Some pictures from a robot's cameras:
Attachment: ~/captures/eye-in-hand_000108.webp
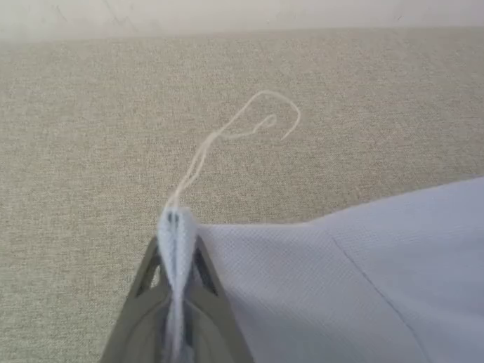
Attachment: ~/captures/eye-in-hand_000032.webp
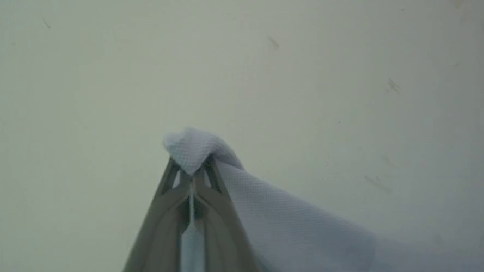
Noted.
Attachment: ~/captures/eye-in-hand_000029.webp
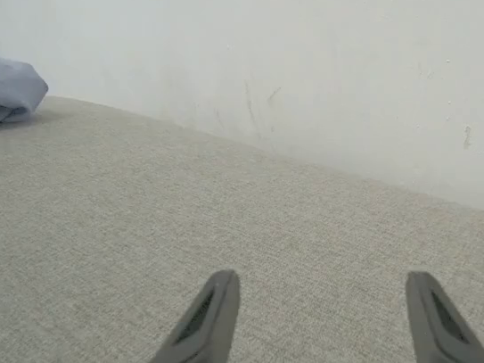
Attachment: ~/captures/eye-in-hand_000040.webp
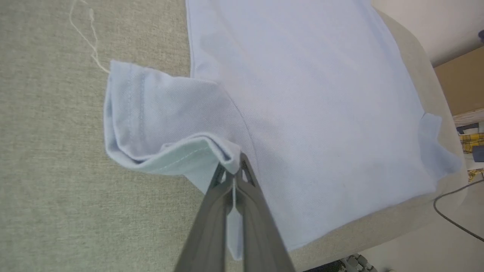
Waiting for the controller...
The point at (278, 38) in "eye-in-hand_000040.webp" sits 20.7 centimeters from the camera.
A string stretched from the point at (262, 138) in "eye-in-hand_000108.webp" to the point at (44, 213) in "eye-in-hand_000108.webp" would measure 14.2 centimeters.
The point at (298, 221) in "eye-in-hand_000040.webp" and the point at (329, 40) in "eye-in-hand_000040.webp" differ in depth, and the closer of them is the point at (298, 221) in "eye-in-hand_000040.webp".
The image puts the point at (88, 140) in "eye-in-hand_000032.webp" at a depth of 24.2 centimeters.
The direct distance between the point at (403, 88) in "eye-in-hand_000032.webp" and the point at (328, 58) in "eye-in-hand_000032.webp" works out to 8.3 centimeters.
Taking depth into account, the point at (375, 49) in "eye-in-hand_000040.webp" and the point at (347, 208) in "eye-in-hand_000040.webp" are 26.6 centimeters apart.
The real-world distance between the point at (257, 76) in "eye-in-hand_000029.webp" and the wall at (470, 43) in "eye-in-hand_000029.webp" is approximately 25.2 centimeters.
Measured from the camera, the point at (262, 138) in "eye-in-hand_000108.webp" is 23.5 centimeters away.
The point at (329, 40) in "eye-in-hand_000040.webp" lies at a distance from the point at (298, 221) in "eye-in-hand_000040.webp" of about 22.8 centimeters.
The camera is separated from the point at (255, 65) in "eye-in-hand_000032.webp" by 26.0 centimeters.
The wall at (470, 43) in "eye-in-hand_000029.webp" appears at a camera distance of 35.8 centimeters.
